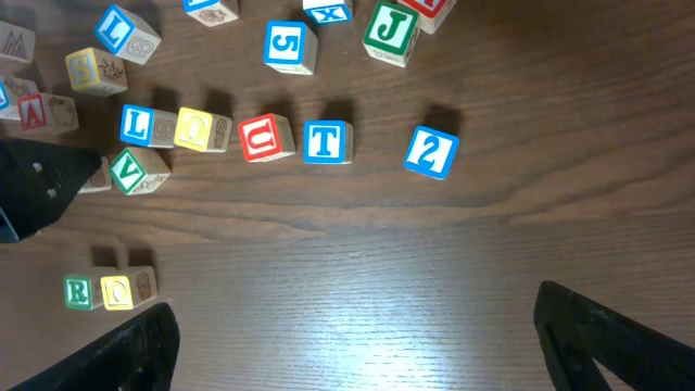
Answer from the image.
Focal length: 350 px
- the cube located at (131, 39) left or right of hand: left
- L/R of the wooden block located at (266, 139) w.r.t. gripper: left
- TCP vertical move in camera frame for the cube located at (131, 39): up
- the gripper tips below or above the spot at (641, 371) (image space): above
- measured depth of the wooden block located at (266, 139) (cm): 26.0
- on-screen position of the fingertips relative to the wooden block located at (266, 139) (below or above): below
